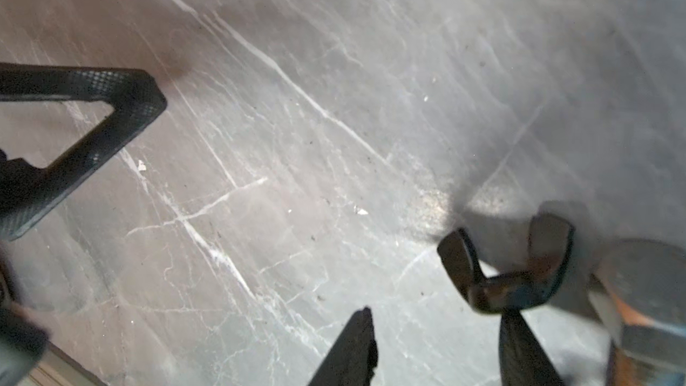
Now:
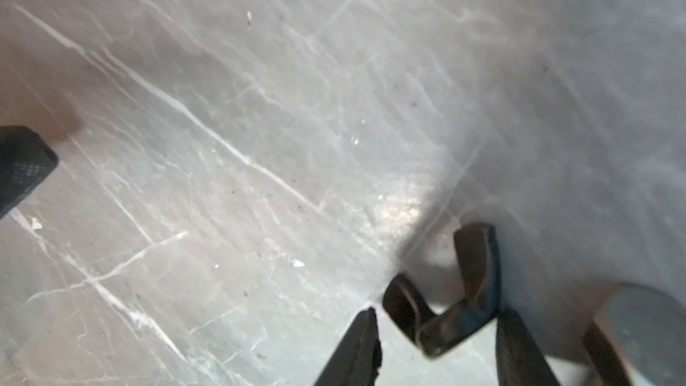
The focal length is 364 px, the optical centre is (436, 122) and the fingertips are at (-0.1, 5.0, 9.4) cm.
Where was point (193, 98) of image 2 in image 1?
[284, 56]
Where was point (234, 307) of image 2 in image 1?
[301, 250]
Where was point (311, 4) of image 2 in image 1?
out of view
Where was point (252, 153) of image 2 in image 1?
[331, 107]
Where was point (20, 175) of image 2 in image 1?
[137, 113]
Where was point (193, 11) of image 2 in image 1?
out of view
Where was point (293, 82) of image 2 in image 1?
[373, 42]
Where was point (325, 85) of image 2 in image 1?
[402, 45]
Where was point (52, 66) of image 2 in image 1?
[169, 27]
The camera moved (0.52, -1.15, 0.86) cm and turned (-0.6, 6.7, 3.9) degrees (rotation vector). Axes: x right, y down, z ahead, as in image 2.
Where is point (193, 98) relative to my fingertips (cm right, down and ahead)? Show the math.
In image 1: (284, 56)
Lens distortion: small, but non-square pixels can throw off triangulation
Estimated depth: about 10.8 cm
Right of the camera = (x - centre x) * depth / focal length = (193 - 436) * 10.8 / 364 = -7.2 cm
Down from the camera = (y - centre y) * depth / focal length = (98 - 122) * 10.8 / 364 = -0.7 cm
From the fingertips = (right, down, depth) - fingertips = (-7.2, -0.7, 10.8) - (-0.1, 5.0, 9.4) = (-7.1, -5.7, 1.4) cm
Between the fingers? no
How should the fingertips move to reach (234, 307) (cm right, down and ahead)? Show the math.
In image 1: (301, 250)
Lens distortion: small
Without the rotation = (301, 250) rotated by (0.6, -6.7, -3.9) degrees = (260, 263)
Disparity in y = 263 - 307 = -44 px
Pixels from centre = 263 - 122 = 141 px
Depth = (focal length * move down - pixels from centre * move ahead) / disparity = (364 * (-1.15) - 141 * 0.86) / (-44) = (-418.6 - 121.26) / (-44) = -539.86 / (-44) = 12.3 cm
Right of the camera: about -6.8 cm
Down from the camera: about 5.9 cm
From the fingertips = (right, down, depth) - fingertips = (-6.8, 5.9, 12.3) - (-0.1, 5.0, 9.4) = (-6.7, 0.9, 2.9) cm
Between the fingers? no
